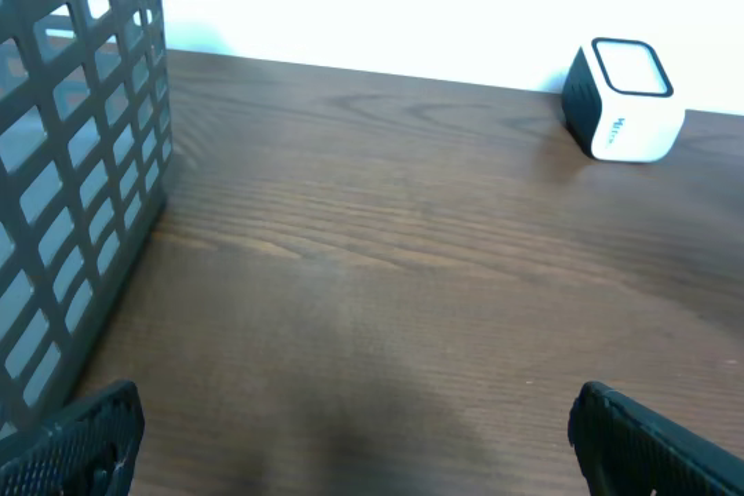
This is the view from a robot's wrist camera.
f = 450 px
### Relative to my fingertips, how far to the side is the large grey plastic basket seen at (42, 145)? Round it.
5 in left.

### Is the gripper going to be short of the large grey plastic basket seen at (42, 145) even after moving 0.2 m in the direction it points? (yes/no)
No.

